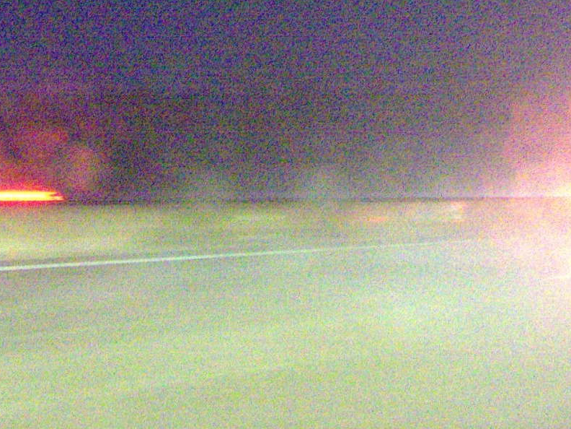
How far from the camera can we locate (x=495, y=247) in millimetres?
13885

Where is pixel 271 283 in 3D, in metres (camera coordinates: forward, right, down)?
(9.23, -0.21, 0.84)

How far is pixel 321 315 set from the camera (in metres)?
7.60

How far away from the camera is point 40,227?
10.9 meters

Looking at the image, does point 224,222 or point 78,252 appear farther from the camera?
point 224,222

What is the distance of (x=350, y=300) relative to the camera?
8.41 metres

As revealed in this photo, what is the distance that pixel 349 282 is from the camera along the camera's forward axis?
9.69 metres

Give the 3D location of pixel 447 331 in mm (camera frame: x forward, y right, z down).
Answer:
(7243, 1472, 1051)

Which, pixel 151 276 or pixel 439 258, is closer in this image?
pixel 151 276

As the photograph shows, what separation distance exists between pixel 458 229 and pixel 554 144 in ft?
11.3

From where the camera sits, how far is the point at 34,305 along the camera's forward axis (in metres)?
7.15

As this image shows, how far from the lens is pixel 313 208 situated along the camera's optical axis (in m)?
15.0

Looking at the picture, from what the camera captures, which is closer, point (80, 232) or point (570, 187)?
point (80, 232)

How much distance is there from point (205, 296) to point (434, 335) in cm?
252

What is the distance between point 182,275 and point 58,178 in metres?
8.74

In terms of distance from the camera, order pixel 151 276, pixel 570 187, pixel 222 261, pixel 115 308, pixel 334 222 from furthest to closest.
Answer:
pixel 570 187 → pixel 334 222 → pixel 222 261 → pixel 151 276 → pixel 115 308

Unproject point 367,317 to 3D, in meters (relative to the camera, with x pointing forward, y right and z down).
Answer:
(7.60, 0.79, 1.00)

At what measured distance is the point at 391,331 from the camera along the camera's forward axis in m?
7.10

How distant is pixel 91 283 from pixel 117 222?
3.40m

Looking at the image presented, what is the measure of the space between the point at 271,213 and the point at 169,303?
265 inches

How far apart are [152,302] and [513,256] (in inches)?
301

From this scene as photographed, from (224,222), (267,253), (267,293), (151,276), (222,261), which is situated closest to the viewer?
(267,293)

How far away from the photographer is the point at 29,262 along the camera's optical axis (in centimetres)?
1021
